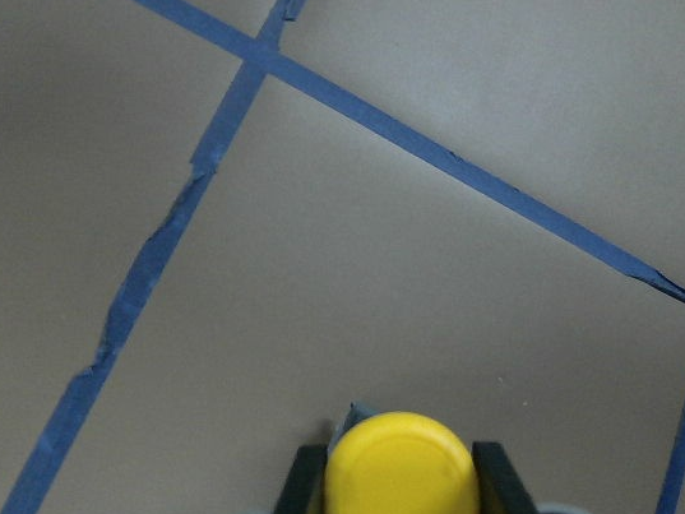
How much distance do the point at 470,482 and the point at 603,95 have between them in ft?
0.681

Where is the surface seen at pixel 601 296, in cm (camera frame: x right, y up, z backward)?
(11.4, -1.7, -25.9)

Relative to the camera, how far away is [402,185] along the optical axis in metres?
0.240

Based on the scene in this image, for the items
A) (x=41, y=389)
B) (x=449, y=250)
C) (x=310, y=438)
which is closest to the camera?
(x=41, y=389)

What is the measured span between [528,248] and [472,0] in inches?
4.39

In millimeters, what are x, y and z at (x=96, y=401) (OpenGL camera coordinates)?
(-82, -48, -197)

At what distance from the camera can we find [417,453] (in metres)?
0.141

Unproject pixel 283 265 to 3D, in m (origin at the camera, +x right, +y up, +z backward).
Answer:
(-0.022, -0.003, -0.221)

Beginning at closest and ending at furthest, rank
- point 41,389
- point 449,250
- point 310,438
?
point 41,389
point 310,438
point 449,250

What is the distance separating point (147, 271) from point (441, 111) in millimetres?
134

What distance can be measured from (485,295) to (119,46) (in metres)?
0.169

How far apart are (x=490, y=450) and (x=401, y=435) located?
0.081ft

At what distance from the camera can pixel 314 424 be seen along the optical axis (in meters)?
0.216

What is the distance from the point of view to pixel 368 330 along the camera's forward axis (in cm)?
22.7

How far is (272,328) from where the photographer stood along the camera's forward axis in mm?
217

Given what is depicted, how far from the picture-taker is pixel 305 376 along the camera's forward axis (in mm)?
217

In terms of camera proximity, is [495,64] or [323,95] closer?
[323,95]

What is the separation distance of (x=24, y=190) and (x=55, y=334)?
49mm

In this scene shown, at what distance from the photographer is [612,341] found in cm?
25.7

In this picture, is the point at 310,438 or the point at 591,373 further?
the point at 591,373

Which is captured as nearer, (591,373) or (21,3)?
(21,3)

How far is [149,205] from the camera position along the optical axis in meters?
0.211

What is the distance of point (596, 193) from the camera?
266mm
